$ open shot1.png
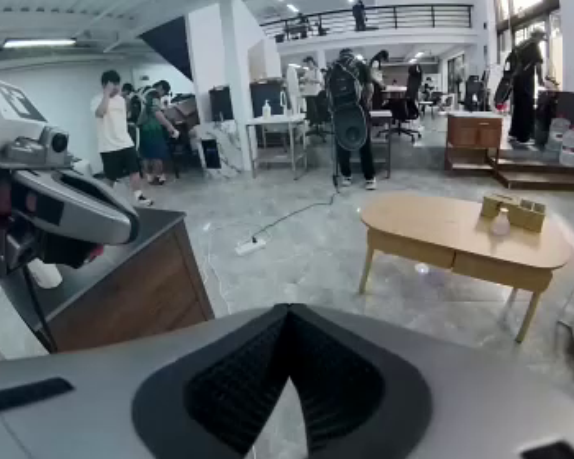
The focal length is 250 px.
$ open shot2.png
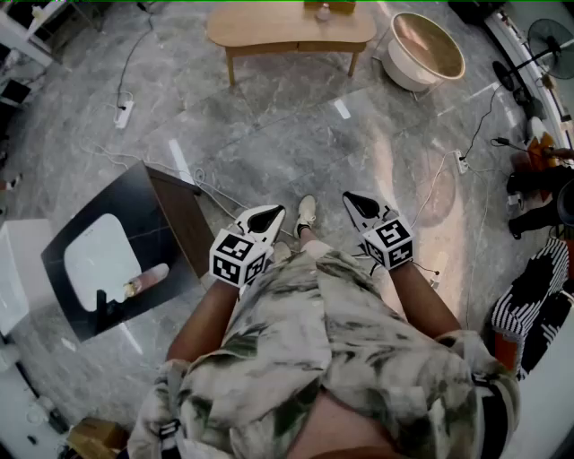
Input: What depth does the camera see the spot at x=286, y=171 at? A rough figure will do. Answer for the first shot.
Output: 3.6 meters
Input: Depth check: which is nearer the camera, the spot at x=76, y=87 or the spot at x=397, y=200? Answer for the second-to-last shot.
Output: the spot at x=397, y=200
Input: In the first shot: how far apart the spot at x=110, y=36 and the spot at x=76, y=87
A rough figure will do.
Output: 1.3 meters
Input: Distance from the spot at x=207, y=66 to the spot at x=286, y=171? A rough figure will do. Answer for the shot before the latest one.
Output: 2.4 meters
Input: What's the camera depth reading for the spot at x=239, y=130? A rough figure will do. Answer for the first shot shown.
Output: 3.4 meters
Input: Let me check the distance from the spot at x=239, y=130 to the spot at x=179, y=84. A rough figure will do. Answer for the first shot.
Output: 4.2 meters
